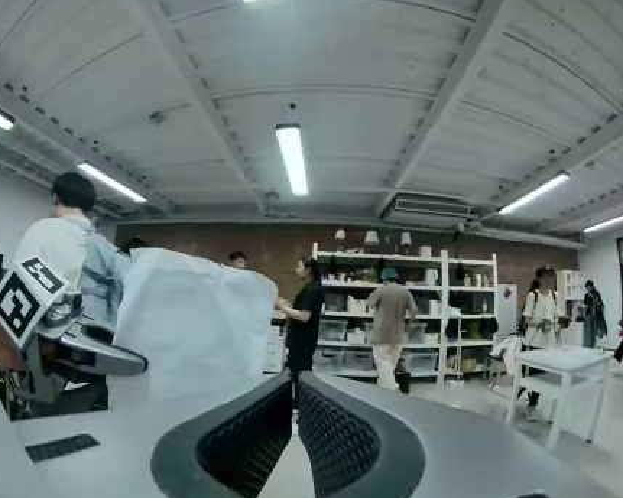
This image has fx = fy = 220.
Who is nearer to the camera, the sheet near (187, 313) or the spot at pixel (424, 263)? the sheet near (187, 313)
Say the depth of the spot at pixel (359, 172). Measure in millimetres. approx. 2840 millimetres
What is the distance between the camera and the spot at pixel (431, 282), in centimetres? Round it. approx. 306 centimetres
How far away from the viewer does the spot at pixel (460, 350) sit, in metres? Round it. approx. 2.68 metres
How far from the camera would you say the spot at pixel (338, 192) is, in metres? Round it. approx. 3.43 metres
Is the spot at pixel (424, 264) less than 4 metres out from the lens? yes
